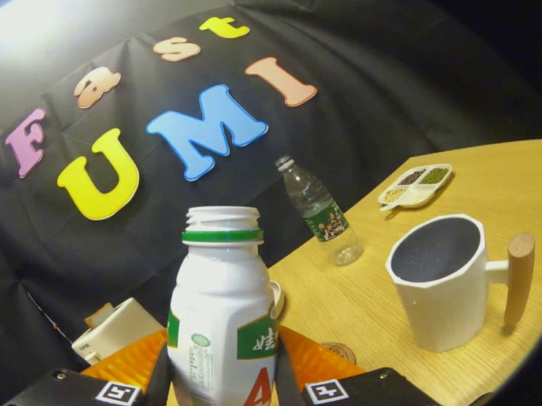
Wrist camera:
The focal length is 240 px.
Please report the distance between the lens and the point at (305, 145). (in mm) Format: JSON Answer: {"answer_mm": 860}
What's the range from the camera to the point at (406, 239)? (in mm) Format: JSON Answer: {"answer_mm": 153}
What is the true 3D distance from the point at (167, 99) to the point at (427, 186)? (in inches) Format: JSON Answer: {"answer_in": 35.0}
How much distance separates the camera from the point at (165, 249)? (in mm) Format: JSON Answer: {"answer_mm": 685}
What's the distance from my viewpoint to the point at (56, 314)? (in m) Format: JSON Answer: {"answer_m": 0.524}
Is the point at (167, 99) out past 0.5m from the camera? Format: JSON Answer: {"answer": true}
